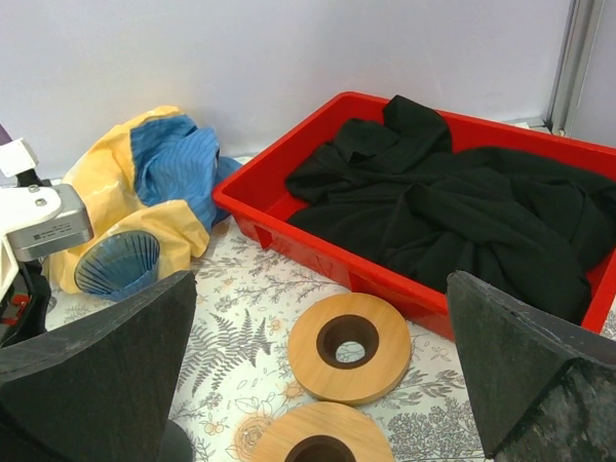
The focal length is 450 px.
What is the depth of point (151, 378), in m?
0.11
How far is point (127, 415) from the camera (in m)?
0.10
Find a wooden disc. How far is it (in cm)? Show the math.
Position in the image: (355, 317)
Edges: (289, 336), (409, 359)
Apparent size = sqrt((409 - 289)**2 + (359 - 336)**2) = 122 px
Real size ~ 12.0 cm
Distance from the camera = focal length * real size / apparent size = 450 * 12.0 / 122 = 44.3 cm
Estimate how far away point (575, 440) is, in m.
0.07
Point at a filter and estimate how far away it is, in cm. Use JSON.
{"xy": [117, 268], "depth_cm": 52.6}
